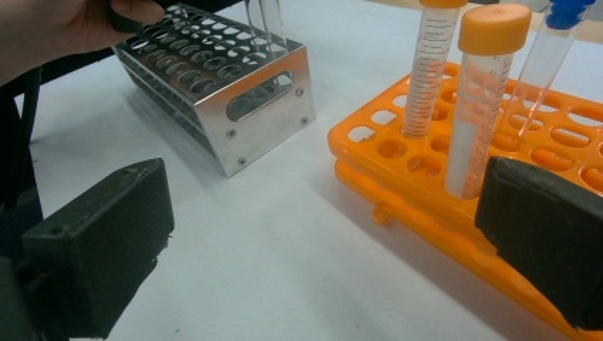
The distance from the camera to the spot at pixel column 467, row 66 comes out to 115 mm.
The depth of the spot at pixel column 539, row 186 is 68 mm.
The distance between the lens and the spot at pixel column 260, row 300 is 183 mm.
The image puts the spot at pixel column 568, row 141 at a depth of 169 mm.
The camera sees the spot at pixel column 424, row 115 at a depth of 178 mm.
